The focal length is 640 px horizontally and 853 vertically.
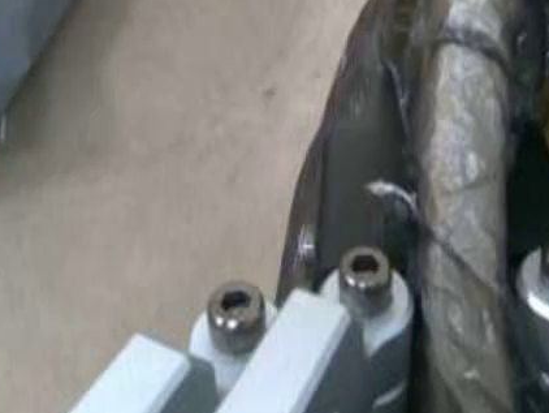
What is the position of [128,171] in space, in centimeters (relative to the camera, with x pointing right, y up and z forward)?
(-14.2, 2.7, 64.5)

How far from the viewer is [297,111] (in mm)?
665

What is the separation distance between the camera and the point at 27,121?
2.243 feet

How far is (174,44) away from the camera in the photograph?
725mm

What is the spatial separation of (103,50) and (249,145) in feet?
0.670

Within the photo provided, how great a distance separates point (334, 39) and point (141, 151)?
233 millimetres

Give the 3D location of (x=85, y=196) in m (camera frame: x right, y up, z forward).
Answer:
(-0.180, 0.009, 0.635)

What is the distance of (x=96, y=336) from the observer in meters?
0.564

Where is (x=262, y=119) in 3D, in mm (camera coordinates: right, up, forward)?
(-11, 68, 663)

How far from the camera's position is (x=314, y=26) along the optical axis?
28.52 inches

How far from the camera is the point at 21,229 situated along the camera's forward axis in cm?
62.0

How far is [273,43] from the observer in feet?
2.345

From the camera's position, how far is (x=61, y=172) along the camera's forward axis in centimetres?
64.9

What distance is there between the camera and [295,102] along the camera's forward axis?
672 millimetres

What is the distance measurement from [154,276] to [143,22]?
0.264m
